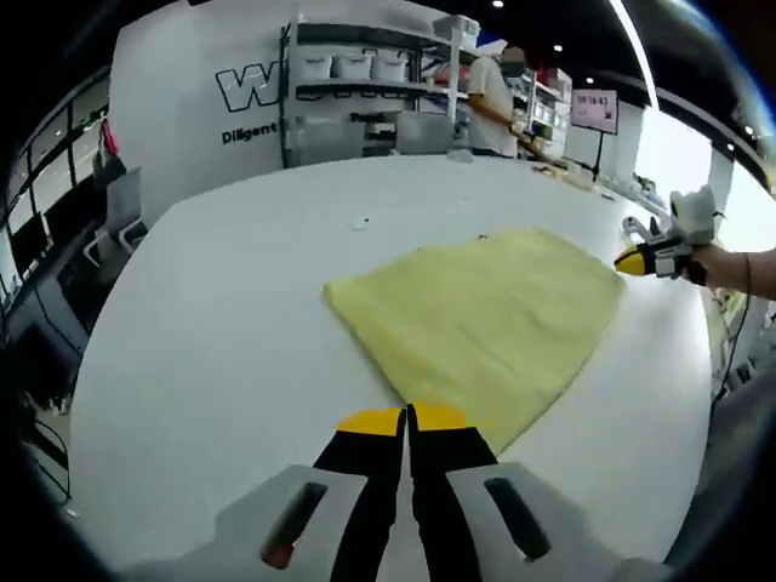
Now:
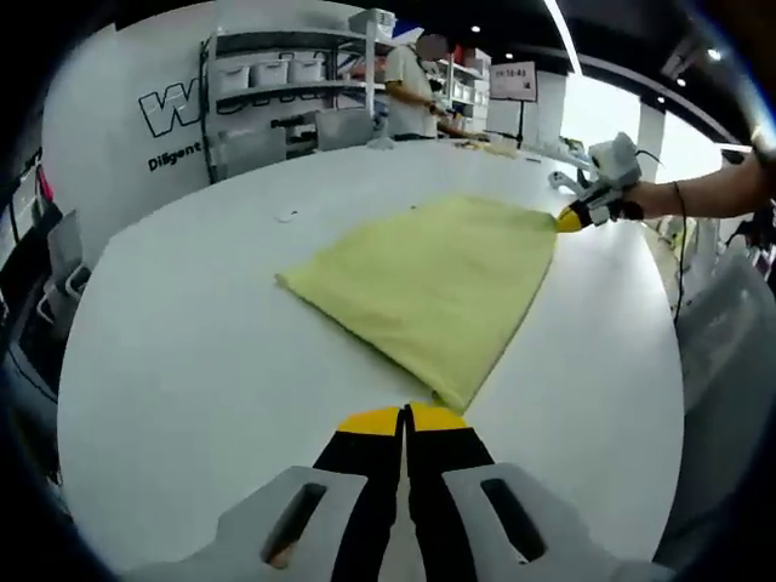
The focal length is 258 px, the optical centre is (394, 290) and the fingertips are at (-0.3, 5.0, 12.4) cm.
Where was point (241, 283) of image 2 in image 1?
[288, 287]
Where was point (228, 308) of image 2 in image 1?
[267, 312]
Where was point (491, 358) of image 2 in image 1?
[530, 416]
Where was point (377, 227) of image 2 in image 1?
[441, 252]
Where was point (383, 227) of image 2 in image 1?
[450, 254]
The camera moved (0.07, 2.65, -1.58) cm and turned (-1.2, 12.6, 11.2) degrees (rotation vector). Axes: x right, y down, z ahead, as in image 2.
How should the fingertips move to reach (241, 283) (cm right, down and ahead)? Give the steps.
Same point in image 1: (288, 287)
Lens distortion: too large to triangulate
Estimated depth ≈ 24.5 cm
Right of the camera ≈ -16.6 cm
Down from the camera ≈ -0.8 cm
From the fingertips = (right, down, depth) − fingertips = (-16.6, -0.8, 24.5) − (-0.3, 5.0, 12.4) = (-16.3, -5.8, 12.1) cm
Between the fingers? no
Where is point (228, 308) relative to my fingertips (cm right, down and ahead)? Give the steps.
Same point in image 1: (267, 312)
Lens distortion: large, but it mostly cancels out here
Corrected for the turn = (267, 312) rotated by (1.2, -12.6, -11.2) degrees = (195, 343)
Disparity in y = 343 − 308 = 35 px
Pixels from centre = 343 − 290 = 53 px
Depth = (focal length × move down − pixels from centre × move ahead) ÷ disparity = (258 × 2.65 − 53 × (-1.58)) ÷ 35 = (683.7 − (-83.74)) ÷ 35 = 767.44 ÷ 35 = 21.9 cm
Right of the camera ≈ -16.6 cm
Down from the camera ≈ 1.8 cm
From the fingertips = (right, down, depth) − fingertips = (-16.6, 1.8, 21.9) − (-0.3, 5.0, 12.4) = (-16.3, -3.2, 9.5) cm
Between the fingers? no
